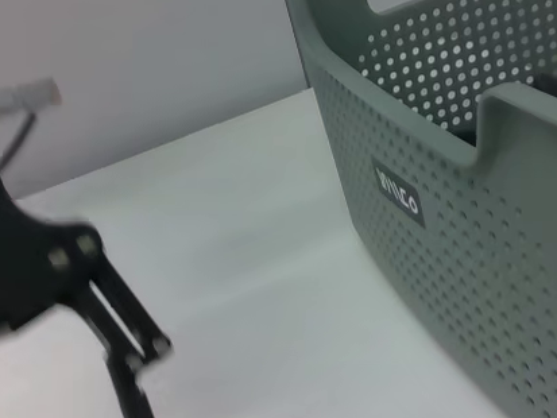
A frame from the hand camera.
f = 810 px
> What's the range from the camera to point (465, 356)? Tell me briefly.
Roughly 39.6cm from the viewpoint.
> Not the pixel distance, the real one: how far is point (174, 22) from point (465, 356)? Tell me briefly.
Roughly 46.6cm in a straight line.
> How much distance separates the camera from point (422, 379)? Tell me briefly.
Close to 42.3cm.
